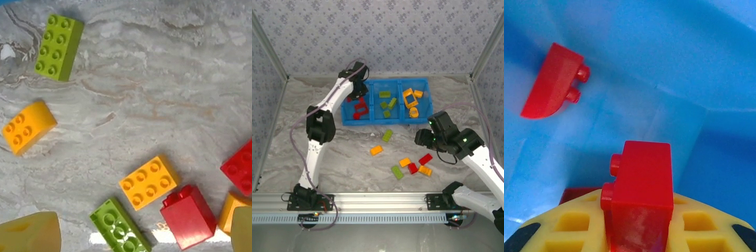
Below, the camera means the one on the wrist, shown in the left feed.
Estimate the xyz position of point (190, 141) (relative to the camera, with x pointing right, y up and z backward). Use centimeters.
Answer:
(6.0, -1.4, -28.3)

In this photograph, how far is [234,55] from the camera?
263 millimetres

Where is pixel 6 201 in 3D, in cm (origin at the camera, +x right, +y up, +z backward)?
(-13.9, -8.8, -37.0)

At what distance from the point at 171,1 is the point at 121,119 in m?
0.124

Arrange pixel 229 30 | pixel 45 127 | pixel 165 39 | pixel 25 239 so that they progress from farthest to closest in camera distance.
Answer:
1. pixel 45 127
2. pixel 165 39
3. pixel 229 30
4. pixel 25 239

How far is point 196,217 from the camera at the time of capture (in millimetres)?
254

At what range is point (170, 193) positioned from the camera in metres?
0.275

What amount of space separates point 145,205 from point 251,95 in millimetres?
144

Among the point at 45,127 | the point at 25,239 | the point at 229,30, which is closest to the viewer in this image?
the point at 25,239

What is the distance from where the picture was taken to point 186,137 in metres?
0.284

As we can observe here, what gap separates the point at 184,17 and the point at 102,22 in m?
0.086

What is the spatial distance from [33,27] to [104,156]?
0.166 metres

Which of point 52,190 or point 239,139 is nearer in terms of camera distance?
point 239,139

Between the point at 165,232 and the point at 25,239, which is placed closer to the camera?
the point at 25,239

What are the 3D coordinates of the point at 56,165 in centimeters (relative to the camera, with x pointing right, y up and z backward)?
(-7.5, -4.3, -34.0)

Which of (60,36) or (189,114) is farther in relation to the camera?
(60,36)

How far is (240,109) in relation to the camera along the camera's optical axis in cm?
26.4

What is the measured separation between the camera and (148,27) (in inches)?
11.48

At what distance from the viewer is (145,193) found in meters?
0.279

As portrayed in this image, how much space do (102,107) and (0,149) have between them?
14.2 centimetres

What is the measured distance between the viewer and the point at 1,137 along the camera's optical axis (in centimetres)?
36.7

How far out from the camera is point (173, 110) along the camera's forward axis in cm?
28.7

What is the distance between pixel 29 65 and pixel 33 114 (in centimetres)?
6.0
